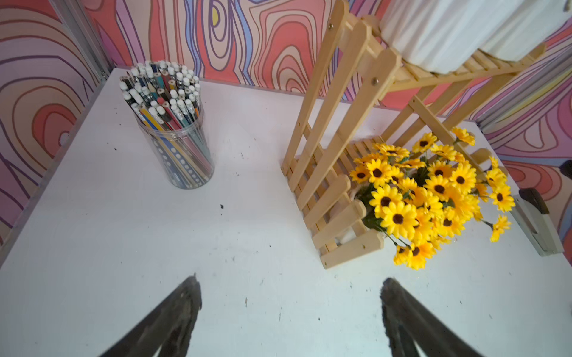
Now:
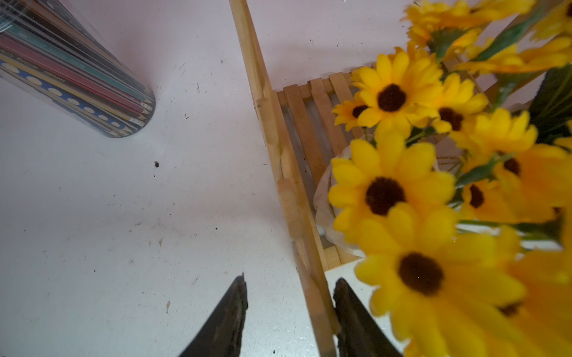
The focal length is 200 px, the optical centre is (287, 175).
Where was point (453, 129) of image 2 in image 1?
[397, 183]
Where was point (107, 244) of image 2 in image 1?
[193, 264]
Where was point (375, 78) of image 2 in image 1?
[371, 166]
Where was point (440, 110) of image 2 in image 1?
[392, 176]
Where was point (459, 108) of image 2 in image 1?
[397, 176]
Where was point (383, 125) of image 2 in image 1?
[376, 181]
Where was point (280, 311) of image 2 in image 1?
[318, 293]
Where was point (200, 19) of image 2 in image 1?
[235, 111]
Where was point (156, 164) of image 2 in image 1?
[222, 206]
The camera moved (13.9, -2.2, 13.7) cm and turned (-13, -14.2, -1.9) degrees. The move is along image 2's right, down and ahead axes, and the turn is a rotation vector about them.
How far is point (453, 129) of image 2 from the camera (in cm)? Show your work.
Same point in image 1: (397, 183)
Lens distortion: small
With the camera's turn undone = (397, 183) rotated by (13, 14.2, 1.9) degrees = (477, 139)
Shift in x = 477 - 453 = 24 px
Pixels from centre = 477 - 287 = 190 px
Depth = (focal length * move right - pixels from centre * move ahead) / shift = (200 * 13.9 - 190 * 13.7) / 24 = (2780 - 2603) / 24 = 177 / 24 = 7.4 cm
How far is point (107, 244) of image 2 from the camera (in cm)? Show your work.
Same point in image 1: (193, 264)
Lens distortion: small
With the camera's turn undone = (193, 264) rotated by (13, 14.2, 1.9) degrees = (251, 207)
Shift in x = 251 - 107 = 144 px
Pixels from centre = 251 - 287 = -36 px
Depth = (focal length * move right - pixels from centre * move ahead) / shift = (200 * 13.9 - (-36) * 13.7) / 144 = (2780 - (-493.2)) / 144 = 3273.2 / 144 = 22.7 cm
